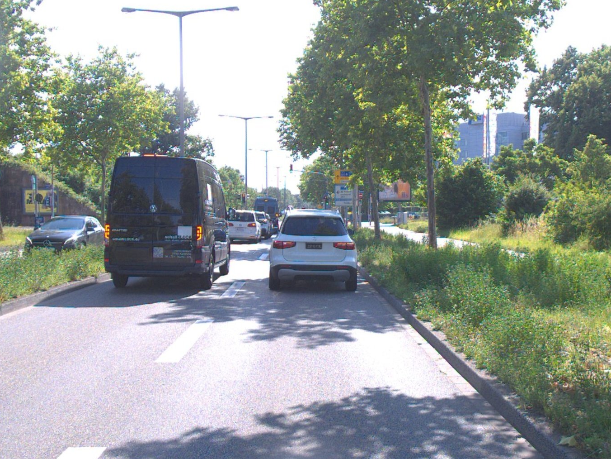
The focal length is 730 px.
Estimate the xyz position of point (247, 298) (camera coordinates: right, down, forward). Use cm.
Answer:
(-106, 121, 1341)

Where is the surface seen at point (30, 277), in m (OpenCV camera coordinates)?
(-4.72, 0.77, 12.70)

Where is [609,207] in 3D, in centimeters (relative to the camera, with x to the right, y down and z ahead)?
(1108, -77, 2625)

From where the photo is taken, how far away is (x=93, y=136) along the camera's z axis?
49.3 metres

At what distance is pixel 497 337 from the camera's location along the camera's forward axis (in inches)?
286

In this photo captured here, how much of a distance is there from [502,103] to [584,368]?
59.1ft

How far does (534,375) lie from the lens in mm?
5569

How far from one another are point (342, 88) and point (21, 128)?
50.9ft

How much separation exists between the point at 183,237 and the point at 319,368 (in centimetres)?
677

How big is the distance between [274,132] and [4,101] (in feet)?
114

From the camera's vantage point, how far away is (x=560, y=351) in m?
7.27

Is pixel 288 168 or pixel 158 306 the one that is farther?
pixel 288 168

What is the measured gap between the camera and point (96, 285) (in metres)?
15.5

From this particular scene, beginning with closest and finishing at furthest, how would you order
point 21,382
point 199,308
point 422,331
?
1. point 21,382
2. point 422,331
3. point 199,308

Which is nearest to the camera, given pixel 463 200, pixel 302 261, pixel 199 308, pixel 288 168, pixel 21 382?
pixel 21 382

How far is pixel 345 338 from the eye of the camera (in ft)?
30.1

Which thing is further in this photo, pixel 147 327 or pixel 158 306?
pixel 158 306

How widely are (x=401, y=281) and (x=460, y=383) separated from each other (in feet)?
24.6

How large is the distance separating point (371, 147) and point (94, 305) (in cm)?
2298

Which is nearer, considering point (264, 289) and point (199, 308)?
point (199, 308)

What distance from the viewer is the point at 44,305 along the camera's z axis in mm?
12329

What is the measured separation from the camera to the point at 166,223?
13811 mm

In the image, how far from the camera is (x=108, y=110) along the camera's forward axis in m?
49.6
